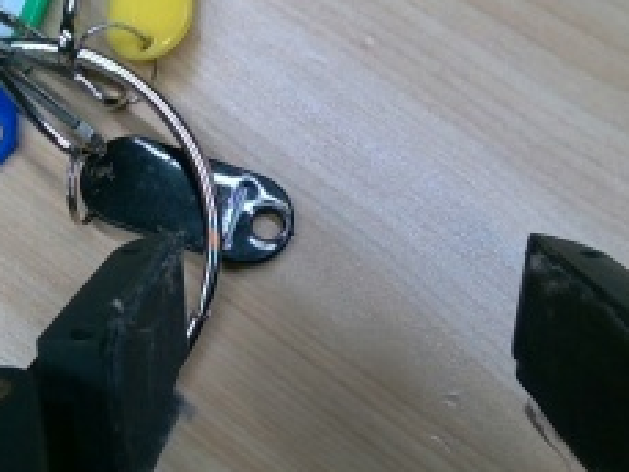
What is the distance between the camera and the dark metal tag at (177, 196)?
approximately 130 millimeters

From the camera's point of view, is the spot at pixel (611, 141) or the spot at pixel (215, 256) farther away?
the spot at pixel (611, 141)

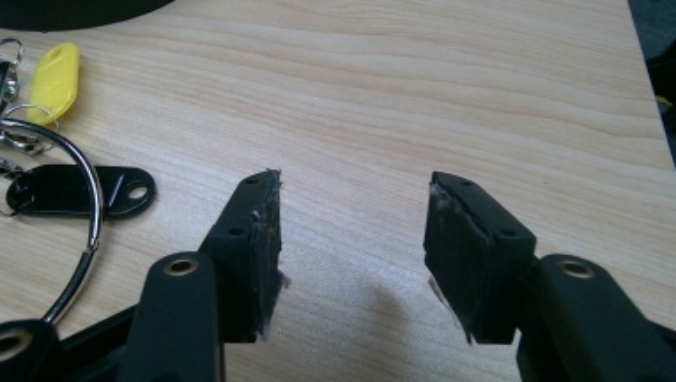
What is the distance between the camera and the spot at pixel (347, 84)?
approximately 175 millimeters

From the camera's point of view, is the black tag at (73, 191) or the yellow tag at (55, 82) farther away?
the yellow tag

